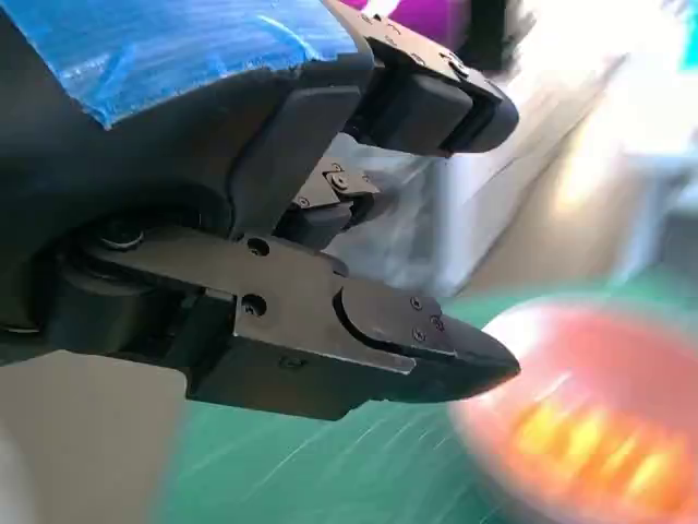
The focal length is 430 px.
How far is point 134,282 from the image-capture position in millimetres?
61

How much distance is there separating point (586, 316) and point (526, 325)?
5.1cm

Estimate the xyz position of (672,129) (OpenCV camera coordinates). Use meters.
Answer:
(0.642, -0.268, 0.837)

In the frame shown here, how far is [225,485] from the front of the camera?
0.35 metres

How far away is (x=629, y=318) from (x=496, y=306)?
0.606 ft

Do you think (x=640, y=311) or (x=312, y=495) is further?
(x=640, y=311)

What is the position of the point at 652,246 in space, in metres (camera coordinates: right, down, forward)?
(0.748, -0.046, 1.037)

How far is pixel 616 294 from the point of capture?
0.52m

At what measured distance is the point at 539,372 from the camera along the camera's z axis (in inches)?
13.92

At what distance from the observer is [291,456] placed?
1.201 feet

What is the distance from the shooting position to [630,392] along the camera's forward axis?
0.33m

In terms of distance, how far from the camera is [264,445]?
0.38m

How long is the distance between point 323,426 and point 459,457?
0.12 metres

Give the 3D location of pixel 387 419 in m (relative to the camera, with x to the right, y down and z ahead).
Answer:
(0.037, 0.142, 0.393)

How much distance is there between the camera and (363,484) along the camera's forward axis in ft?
1.11

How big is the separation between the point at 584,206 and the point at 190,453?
1811 millimetres

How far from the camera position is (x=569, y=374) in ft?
1.15

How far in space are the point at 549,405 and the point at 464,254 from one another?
1.06 m

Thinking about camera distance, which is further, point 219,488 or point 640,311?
point 640,311

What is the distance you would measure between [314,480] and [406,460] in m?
0.08
